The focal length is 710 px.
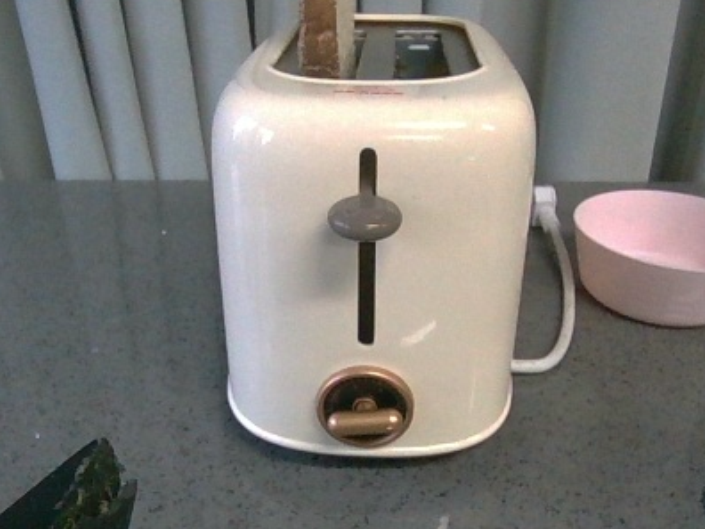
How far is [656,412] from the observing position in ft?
1.147

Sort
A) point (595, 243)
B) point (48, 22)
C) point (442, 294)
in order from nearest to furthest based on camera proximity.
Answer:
point (442, 294)
point (595, 243)
point (48, 22)

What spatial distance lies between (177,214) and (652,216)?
0.354 meters

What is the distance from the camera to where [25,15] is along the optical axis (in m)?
0.566

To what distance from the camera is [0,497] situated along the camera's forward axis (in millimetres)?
296

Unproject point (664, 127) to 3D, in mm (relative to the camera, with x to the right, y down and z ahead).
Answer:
(281, -123, 648)

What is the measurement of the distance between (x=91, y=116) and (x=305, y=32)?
0.367m

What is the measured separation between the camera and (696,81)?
0.633 m

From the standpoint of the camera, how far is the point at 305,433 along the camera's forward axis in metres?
0.295

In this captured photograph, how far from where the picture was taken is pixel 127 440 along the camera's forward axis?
1.074 ft

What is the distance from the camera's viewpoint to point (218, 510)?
290 mm

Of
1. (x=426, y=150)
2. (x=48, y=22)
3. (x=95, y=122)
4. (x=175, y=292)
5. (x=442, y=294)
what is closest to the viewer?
(x=426, y=150)

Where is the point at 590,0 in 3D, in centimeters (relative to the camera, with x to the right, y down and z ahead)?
(18.9, -20.9, 57.6)

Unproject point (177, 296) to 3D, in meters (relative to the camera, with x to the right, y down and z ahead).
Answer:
(-0.112, 0.021, 0.451)

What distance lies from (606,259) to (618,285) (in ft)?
0.057

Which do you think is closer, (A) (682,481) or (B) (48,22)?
(A) (682,481)

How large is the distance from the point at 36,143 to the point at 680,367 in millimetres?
559

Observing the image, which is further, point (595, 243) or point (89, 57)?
point (89, 57)

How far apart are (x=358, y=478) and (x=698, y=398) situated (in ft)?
0.601

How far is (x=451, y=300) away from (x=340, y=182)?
62mm

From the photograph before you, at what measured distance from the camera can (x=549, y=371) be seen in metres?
0.378

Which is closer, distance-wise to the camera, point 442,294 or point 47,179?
point 442,294

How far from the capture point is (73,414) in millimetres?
345
